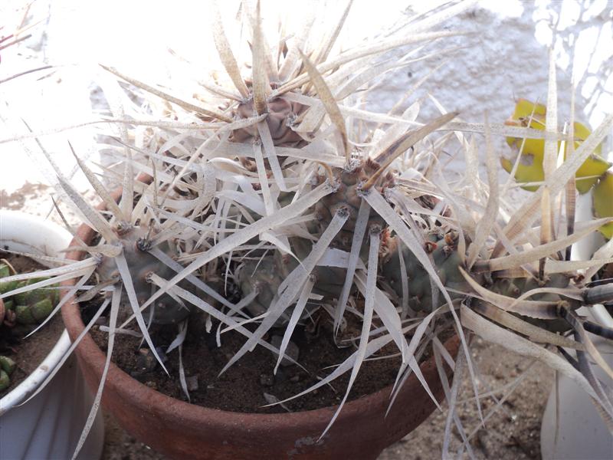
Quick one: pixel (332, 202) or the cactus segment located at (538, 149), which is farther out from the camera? The cactus segment located at (538, 149).
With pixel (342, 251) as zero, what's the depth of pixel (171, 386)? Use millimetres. 58 mm.
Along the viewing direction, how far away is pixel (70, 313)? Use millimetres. 386 mm.
